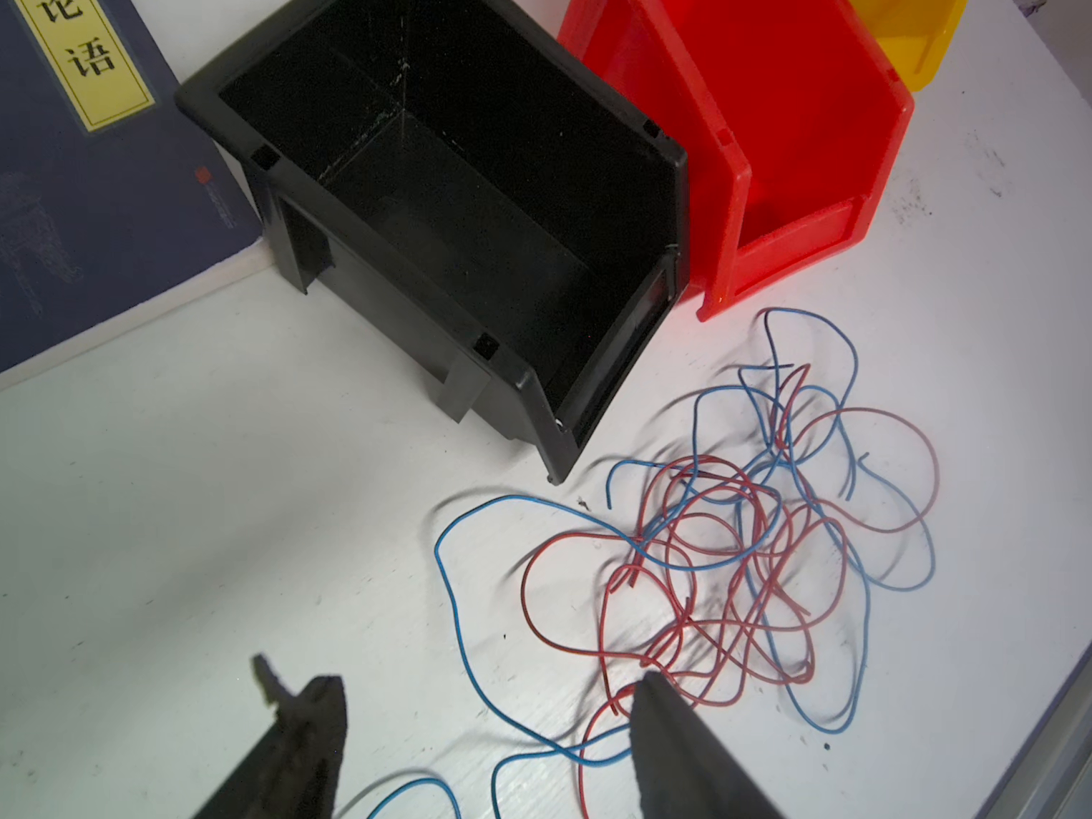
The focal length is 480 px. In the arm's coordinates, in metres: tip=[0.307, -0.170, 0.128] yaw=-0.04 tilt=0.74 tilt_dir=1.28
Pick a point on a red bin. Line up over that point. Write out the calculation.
Red bin: pixel (768, 81)
Where the gripper would land: (431, 618)
Error right in the image ≈ 0.181 m
Error up in the image ≈ 0.267 m
Image right, in the arm's axes = (cos(yaw), sin(yaw)) = (cos(-0.04), sin(-0.04)) = (0.999, -0.040)
Image up, in the arm's axes = (-sin(yaw), cos(yaw)) = (0.040, 0.999)
Move = error right × image right + error up × image up = 0.181 × (0.999, -0.040) + 0.267 × (0.040, 0.999) = (0.191, 0.259) m
Target = tip + move = (0.307, -0.170) + (0.191, 0.259) = (0.498, 0.089) m
Length of the move = √(0.191² + 0.259²) = 0.322 m
Lined up to begin with (within 0.02 m)? 0.322 ≥ 0.02, so no
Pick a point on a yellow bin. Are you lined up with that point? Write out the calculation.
Yellow bin: pixel (912, 28)
Where the gripper would land: (431, 618)
Error right in the image ≈ 0.295 m
Error up in the image ≈ 0.328 m
Image right, in the arm's axes = (cos(yaw), sin(yaw)) = (cos(-0.04), sin(-0.04)) = (0.999, -0.040)
Image up, in the arm's axes = (-sin(yaw), cos(yaw)) = (0.040, 0.999)
Move = error right × image right + error up × image up = 0.295 × (0.999, -0.040) + 0.328 × (0.040, 0.999) = (0.308, 0.316) m
Target = tip + move = (0.307, -0.170) + (0.308, 0.316) = (0.615, 0.146) m
Length of the move = √(0.308² + 0.316²) = 0.441 m
Lined up (within 0.02 m)? 0.441 ≥ 0.02, so no
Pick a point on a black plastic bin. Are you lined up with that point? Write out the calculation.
Black plastic bin: pixel (468, 186)
Where the gripper would land: (431, 618)
Error right in the image ≈ 0.014 m
Error up in the image ≈ 0.198 m
Image right, in the arm's axes = (cos(yaw), sin(yaw)) = (cos(-0.04), sin(-0.04)) = (0.999, -0.040)
Image up, in the arm's axes = (-sin(yaw), cos(yaw)) = (0.040, 0.999)
Move = error right × image right + error up × image up = 0.014 × (0.999, -0.040) + 0.198 × (0.040, 0.999) = (0.022, 0.197) m
Target = tip + move = (0.307, -0.170) + (0.022, 0.197) = (0.329, 0.027) m
Length of the move = √(0.022² + 0.197²) = 0.198 m
Lined up (within 0.02 m)? 0.198 ≥ 0.02, so no
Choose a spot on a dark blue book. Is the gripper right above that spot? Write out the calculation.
Dark blue book: pixel (53, 209)
Where the gripper would land: (431, 618)
Error right in the image ≈ -0.160 m
Error up in the image ≈ 0.154 m
Image right, in the arm's axes = (cos(yaw), sin(yaw)) = (cos(-0.04), sin(-0.04)) = (0.999, -0.040)
Image up, in the arm's axes = (-sin(yaw), cos(yaw)) = (0.040, 0.999)
Move = error right × image right + error up × image up = -0.160 × (0.999, -0.040) + 0.154 × (0.040, 0.999) = (-0.154, 0.160) m
Target = tip + move = (0.307, -0.170) + (-0.154, 0.160) = (0.153, -0.010) m
Length of the move = √((-0.154)² + 0.160²) = 0.222 m
Lined up (within 0.02 m)? 0.222 ≥ 0.02, so no
